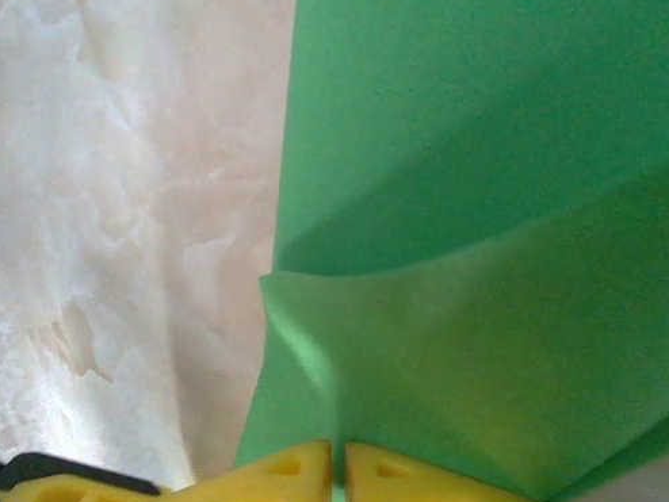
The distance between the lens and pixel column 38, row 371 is 22.8 cm.
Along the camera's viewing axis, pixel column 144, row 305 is 13.6 cm out.
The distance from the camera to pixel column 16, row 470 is 13.6 cm.
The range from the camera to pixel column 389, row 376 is 7.7 cm.
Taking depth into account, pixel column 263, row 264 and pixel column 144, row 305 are 5.5 cm apart.
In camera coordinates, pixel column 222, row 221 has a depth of 10.2 cm.
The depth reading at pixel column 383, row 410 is 8.0 cm.
